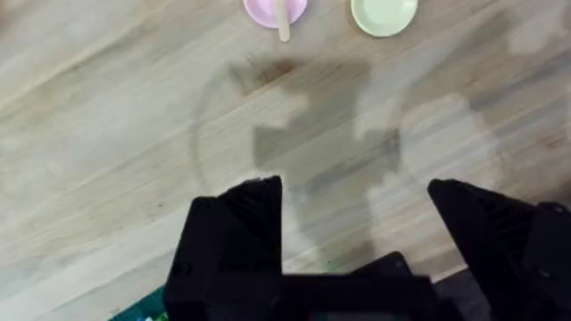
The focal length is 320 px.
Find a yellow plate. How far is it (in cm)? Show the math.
Pixel: (384, 17)
Endpoints: (354, 18), (412, 18)
Size in the image = 412 - 354 = 58 px
Physical size ~ 7.0 cm
Distance = focal length * physical size / size in the image = 320 * 7.0 / 58 = 38.6 cm
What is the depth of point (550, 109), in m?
0.421
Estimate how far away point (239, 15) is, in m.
0.403
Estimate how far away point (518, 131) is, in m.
0.427
